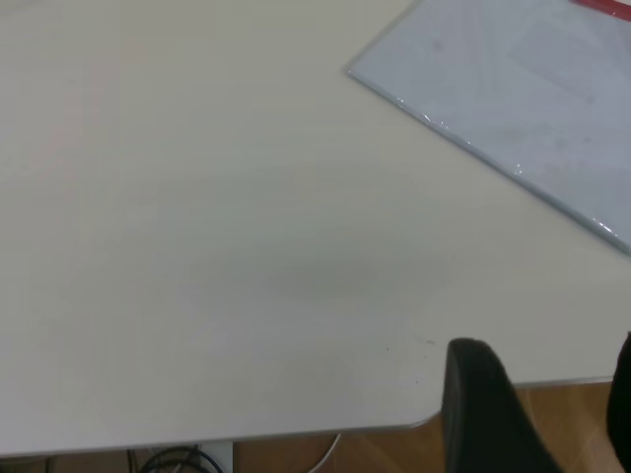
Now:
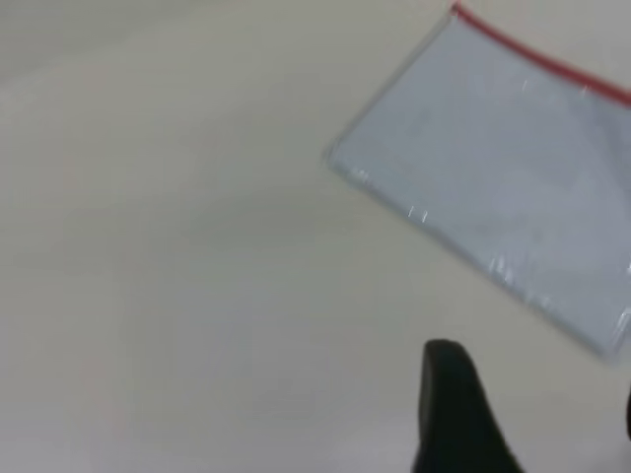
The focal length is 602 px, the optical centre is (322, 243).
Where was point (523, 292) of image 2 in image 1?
[545, 191]
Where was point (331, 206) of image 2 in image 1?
[352, 109]
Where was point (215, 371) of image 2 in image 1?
[231, 255]
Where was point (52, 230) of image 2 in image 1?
[79, 124]
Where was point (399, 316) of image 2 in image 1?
[417, 211]
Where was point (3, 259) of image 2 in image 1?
[30, 149]
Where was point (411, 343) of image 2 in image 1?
[429, 236]
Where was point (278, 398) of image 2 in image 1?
[293, 282]
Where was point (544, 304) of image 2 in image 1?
[567, 203]
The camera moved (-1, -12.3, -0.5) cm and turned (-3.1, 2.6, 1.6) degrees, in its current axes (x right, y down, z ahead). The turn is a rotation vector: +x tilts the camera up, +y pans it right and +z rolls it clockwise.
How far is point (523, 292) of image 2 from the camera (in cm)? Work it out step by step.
In image 1: (545, 191)
Lens distortion: small
Without the rotation = (545, 191) rotated by (3.1, -2.6, -1.6) degrees = (514, 153)
Shift in y = 153 - 292 = -139 px
Pixels from centre = 153 - 243 = -90 px
Depth = (focal length * move down - pixels from centre * move ahead) / shift = (602 * (-12.3) - (-90) * (-0.5)) / (-139) = (-7404.6 - 45) / (-139) = -7449.6 / (-139) = 53.6 cm
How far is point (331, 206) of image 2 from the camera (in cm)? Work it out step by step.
In image 1: (352, 109)
Lens distortion: small
Without the rotation = (352, 109) rotated by (3.1, -2.6, -1.6) degrees = (321, 74)
Shift in y = 74 - 206 = -132 px
Pixels from centre = 74 - 243 = -169 px
Depth = (focal length * move down - pixels from centre * move ahead) / shift = (602 * (-12.3) - (-169) * (-0.5)) / (-132) = (-7404.6 - 84.5) / (-132) = -7489.1 / (-132) = 56.7 cm
